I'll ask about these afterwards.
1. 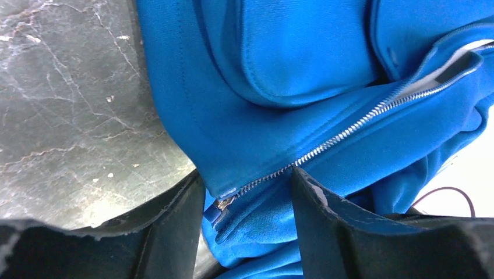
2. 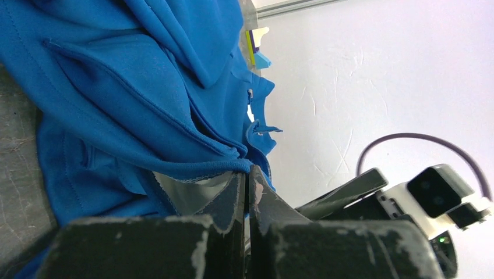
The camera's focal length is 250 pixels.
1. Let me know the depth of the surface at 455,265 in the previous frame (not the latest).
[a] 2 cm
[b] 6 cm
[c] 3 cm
c
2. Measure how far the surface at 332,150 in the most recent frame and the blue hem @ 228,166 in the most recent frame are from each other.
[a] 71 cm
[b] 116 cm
a
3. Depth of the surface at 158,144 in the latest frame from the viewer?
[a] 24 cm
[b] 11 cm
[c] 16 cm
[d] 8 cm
c
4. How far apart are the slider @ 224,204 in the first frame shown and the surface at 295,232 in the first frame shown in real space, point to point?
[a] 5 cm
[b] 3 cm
a
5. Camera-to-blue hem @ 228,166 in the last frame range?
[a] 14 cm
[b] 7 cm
a
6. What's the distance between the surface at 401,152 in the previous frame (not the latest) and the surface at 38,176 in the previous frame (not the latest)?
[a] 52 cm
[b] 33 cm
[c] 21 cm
c
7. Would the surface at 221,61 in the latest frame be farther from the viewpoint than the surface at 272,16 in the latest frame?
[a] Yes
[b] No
b
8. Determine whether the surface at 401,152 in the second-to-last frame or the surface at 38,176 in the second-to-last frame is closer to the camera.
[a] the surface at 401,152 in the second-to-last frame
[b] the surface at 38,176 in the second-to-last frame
b
